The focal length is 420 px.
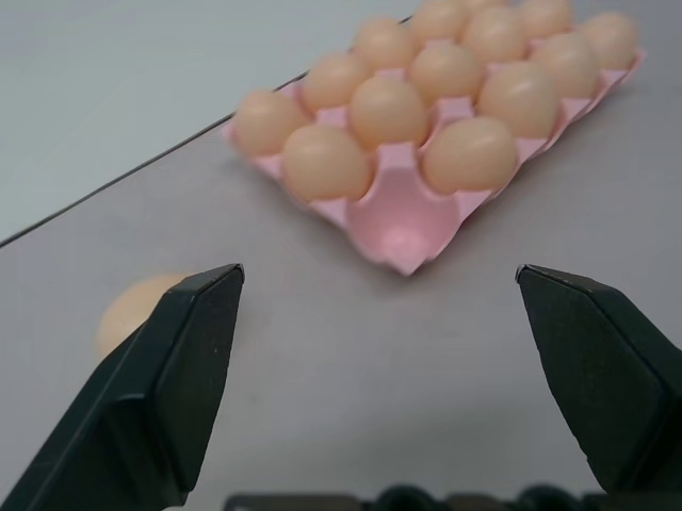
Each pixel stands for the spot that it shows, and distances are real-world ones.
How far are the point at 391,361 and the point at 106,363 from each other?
122 mm

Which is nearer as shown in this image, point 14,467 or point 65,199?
point 14,467

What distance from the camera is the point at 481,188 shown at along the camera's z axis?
0.190 m

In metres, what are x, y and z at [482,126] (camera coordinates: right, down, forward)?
(0.064, -0.060, 0.190)

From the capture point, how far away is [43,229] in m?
0.227

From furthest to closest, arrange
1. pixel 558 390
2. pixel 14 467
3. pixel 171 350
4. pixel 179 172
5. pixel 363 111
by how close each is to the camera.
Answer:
pixel 179 172
pixel 363 111
pixel 14 467
pixel 558 390
pixel 171 350

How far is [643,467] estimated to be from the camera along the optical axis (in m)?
0.063

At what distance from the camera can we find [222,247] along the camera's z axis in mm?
213

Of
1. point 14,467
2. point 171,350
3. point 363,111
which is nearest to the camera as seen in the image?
point 171,350

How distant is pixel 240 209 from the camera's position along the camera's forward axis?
22.9 centimetres

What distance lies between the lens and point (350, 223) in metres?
0.186

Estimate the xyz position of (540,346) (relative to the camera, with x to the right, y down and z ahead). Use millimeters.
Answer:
(44, 20, 93)

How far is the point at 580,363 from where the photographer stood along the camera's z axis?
78mm

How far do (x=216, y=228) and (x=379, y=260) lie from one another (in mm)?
93

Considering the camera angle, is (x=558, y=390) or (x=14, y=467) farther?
(x=14, y=467)

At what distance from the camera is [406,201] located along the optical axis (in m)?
0.202

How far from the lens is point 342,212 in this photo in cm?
18.5

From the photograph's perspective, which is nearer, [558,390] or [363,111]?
[558,390]

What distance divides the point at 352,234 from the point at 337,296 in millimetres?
30

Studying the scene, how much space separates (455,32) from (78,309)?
0.850 ft

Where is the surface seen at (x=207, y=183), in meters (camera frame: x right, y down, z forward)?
(-0.077, -0.043, 0.242)

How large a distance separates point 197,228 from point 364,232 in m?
0.091

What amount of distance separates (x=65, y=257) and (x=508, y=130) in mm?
229
